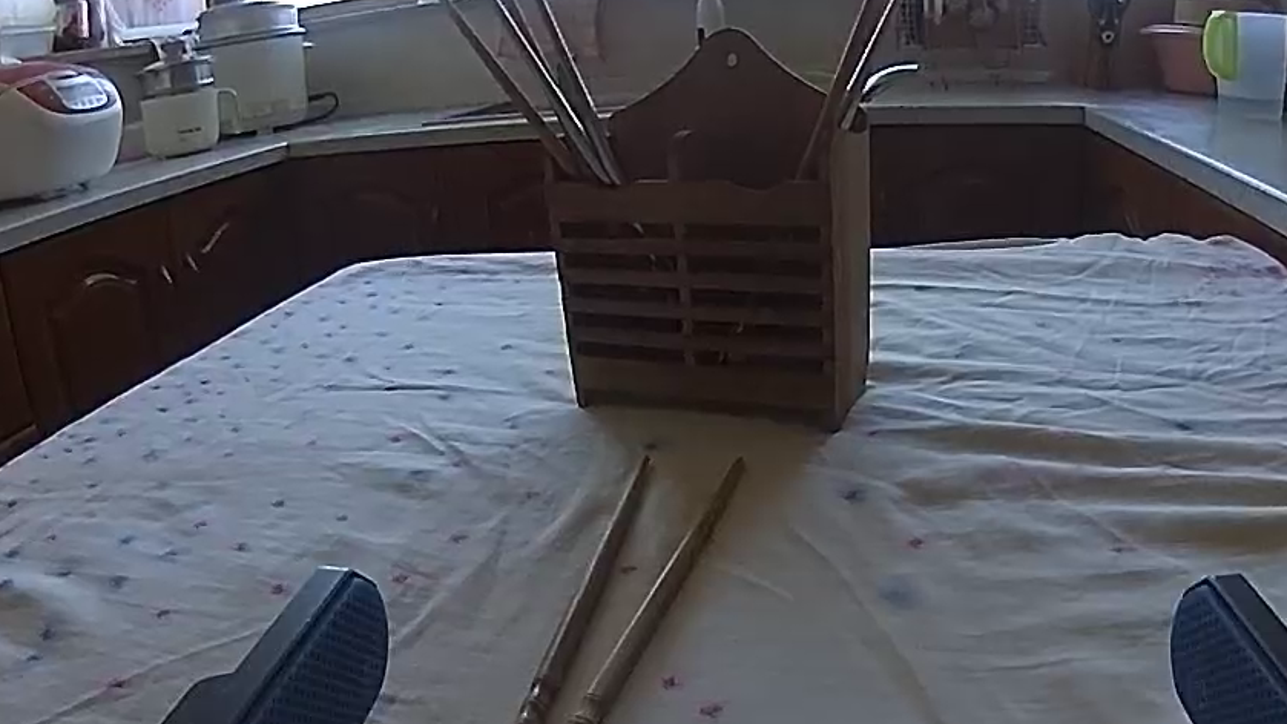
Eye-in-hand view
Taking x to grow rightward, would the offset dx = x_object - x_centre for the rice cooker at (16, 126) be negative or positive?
negative
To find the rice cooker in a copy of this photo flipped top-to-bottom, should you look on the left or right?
left
